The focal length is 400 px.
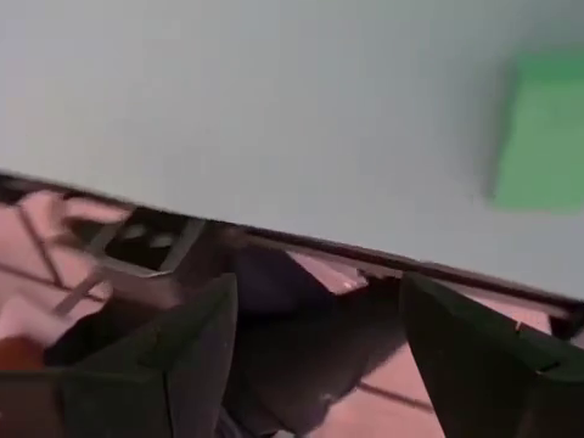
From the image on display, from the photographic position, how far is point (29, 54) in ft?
0.609

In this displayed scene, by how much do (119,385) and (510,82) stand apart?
0.143 m

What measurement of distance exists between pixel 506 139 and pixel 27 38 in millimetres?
212

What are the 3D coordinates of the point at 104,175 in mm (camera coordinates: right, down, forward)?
(-108, -25, 224)

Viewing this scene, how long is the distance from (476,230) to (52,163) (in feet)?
0.766

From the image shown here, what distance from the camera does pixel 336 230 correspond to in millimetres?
198

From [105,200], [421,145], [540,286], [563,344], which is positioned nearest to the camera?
[563,344]

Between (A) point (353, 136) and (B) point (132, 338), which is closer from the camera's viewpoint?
(B) point (132, 338)

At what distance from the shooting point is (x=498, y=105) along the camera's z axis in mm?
138

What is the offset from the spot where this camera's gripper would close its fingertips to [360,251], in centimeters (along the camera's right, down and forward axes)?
(2.8, -0.3, 9.4)

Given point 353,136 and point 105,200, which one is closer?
point 353,136

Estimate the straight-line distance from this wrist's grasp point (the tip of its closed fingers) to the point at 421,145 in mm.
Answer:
80

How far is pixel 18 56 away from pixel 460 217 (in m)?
0.221

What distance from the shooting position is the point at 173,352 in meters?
0.062

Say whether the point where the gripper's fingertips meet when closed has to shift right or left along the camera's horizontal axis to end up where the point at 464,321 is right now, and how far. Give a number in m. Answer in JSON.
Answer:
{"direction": "right", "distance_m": 0.026}

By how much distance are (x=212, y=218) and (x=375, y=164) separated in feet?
0.319

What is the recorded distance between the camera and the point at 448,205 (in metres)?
0.169

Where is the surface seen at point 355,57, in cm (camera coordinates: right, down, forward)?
(2.3, -5.8, 14.3)

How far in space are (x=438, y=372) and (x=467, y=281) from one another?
0.393ft

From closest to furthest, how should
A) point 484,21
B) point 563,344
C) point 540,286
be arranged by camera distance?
1. point 563,344
2. point 484,21
3. point 540,286

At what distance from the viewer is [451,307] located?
0.271 feet

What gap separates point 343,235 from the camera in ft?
0.653

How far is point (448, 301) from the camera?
86 millimetres

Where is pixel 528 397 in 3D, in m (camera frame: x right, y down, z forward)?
(0.036, 0.027, 0.060)

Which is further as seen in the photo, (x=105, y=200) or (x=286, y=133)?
(x=105, y=200)

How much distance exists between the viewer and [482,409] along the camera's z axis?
0.071 m

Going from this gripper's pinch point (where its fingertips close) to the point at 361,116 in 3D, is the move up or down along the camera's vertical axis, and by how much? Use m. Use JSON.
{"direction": "up", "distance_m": 0.060}
